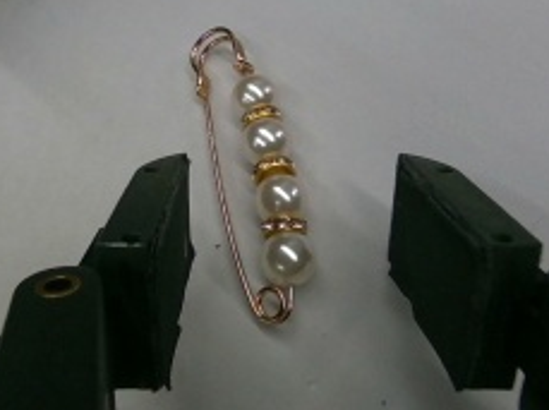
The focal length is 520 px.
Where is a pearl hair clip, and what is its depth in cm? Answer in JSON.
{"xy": [286, 260], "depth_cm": 10.8}
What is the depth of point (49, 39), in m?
0.150
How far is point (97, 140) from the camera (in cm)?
13.3
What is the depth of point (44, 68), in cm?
14.5
